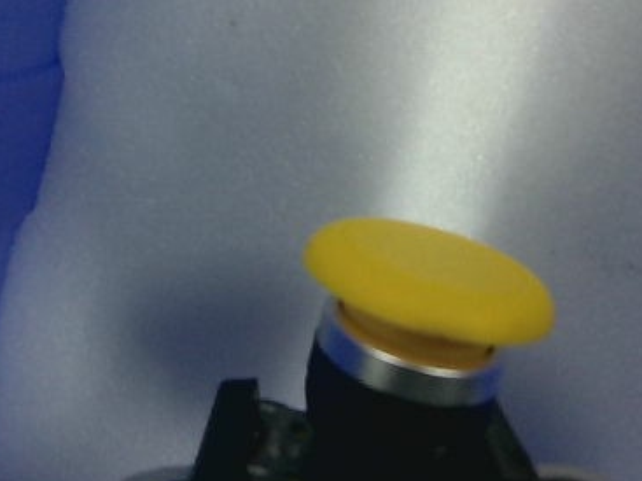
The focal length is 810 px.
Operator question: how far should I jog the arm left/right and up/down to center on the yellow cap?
right: 0.5 inches; up: 1.3 inches
